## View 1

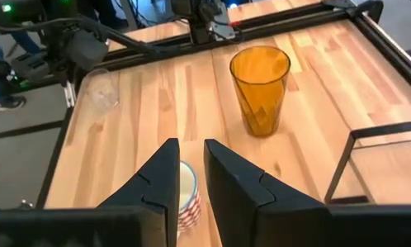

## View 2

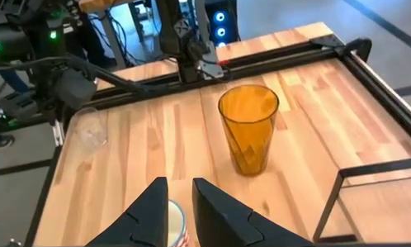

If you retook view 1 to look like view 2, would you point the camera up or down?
up
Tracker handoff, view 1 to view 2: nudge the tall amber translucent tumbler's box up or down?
down
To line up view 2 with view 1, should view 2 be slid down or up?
up
